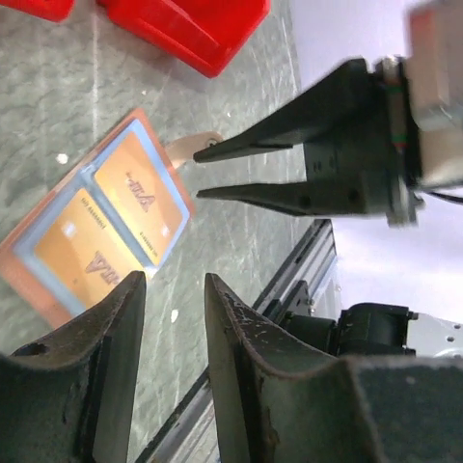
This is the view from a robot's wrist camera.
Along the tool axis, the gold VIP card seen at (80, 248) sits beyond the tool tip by 2.2 inches.
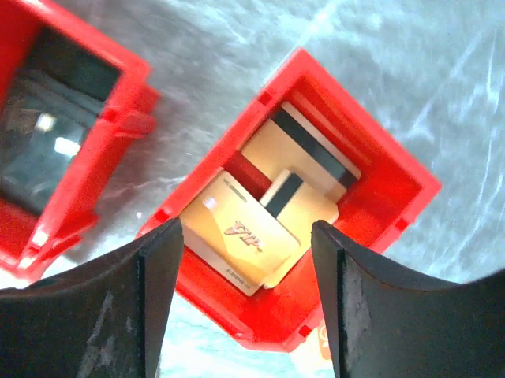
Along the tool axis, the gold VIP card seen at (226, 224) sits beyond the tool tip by 2.0 inches.
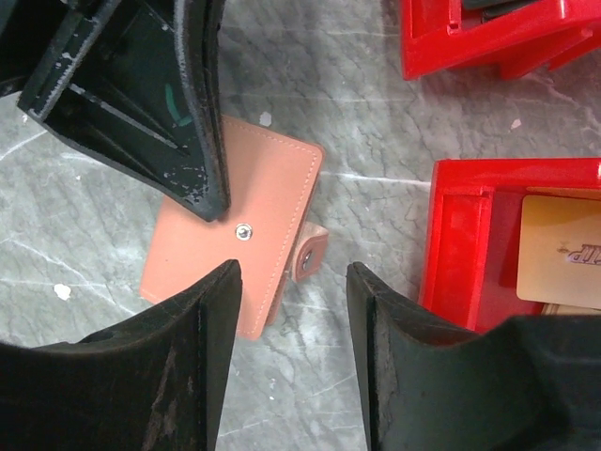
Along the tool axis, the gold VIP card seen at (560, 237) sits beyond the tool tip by 1.2 inches.
